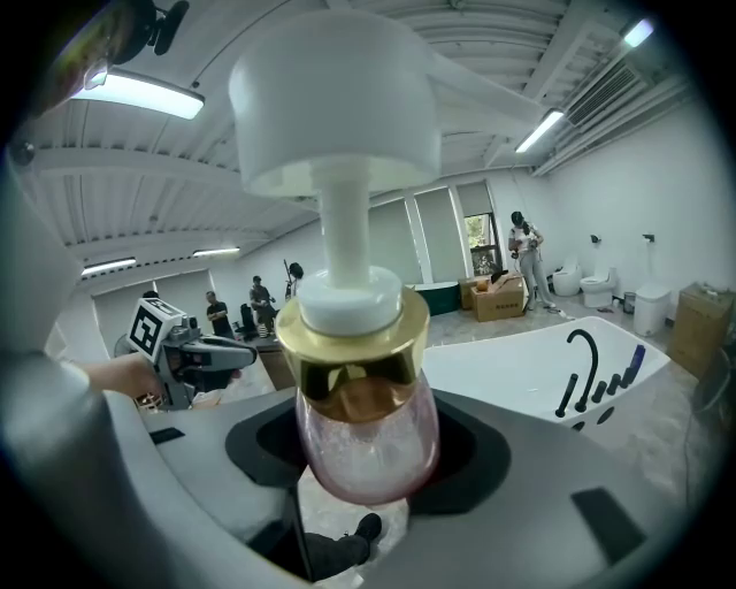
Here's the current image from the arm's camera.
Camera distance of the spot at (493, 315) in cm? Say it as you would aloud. Two hundred forty-six centimetres
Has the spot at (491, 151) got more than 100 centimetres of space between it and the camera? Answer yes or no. Yes
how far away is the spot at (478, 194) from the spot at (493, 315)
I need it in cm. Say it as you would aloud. Two hundred eighty centimetres
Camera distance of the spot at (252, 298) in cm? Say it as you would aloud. Three hundred thirty-nine centimetres
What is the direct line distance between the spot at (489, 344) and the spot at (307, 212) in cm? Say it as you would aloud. Four hundred twenty-eight centimetres
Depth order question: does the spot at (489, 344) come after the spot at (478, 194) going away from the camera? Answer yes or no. No
